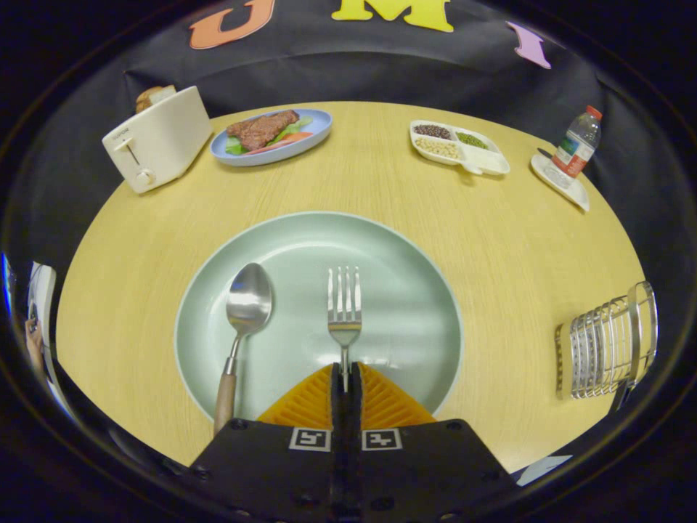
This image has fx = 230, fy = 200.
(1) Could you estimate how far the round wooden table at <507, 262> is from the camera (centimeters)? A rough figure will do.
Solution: Around 21 cm.
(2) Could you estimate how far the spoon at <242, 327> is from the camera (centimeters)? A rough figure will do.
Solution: Around 16 cm.
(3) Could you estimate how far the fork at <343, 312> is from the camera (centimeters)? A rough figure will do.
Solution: Around 17 cm.
